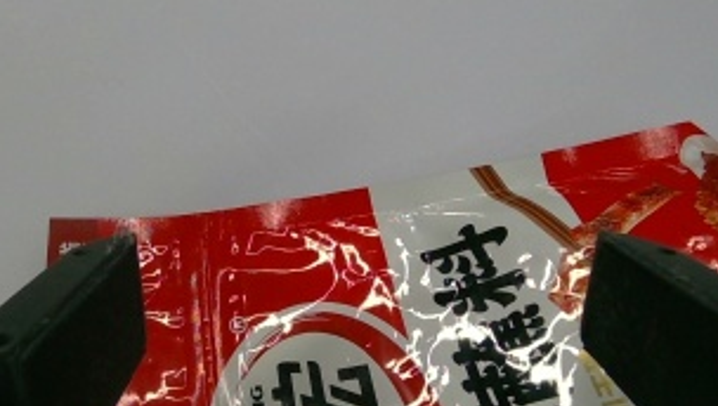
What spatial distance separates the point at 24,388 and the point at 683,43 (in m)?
0.26

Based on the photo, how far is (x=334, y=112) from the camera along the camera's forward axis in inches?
8.21

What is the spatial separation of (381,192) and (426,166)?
2.7 centimetres

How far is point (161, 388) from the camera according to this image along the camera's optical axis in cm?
13.3

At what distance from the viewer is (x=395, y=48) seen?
231 mm

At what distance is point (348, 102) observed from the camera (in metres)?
0.21

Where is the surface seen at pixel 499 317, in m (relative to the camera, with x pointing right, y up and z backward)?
(0.040, -0.033, -0.149)

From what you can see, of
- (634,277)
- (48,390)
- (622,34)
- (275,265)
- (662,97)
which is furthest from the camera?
(622,34)

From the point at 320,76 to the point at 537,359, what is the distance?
14.1cm

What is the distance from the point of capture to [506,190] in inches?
6.82

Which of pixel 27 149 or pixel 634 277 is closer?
pixel 634 277

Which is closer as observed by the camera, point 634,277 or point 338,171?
point 634,277

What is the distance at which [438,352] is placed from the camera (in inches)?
5.72

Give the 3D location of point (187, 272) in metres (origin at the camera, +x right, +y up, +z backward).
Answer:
(-0.053, -0.022, -0.153)

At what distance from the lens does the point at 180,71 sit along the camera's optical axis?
0.22 metres

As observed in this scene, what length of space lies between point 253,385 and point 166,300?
0.121 ft

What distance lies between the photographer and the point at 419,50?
0.23 m

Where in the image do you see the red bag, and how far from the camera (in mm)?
(421,334), 148 mm
